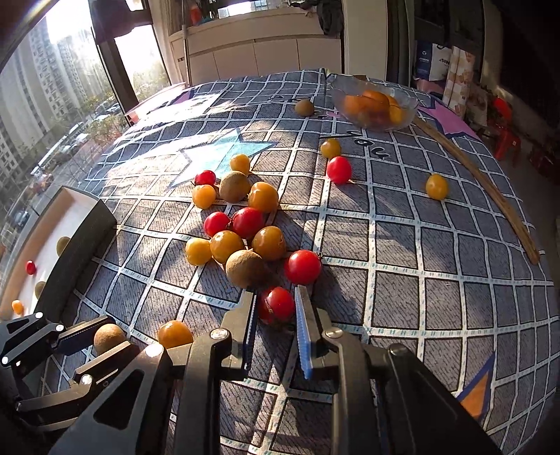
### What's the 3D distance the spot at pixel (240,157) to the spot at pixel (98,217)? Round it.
6 inches

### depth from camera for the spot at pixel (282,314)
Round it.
4 inches

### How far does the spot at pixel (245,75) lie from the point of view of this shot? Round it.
47 inches

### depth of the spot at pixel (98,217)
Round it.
7 inches

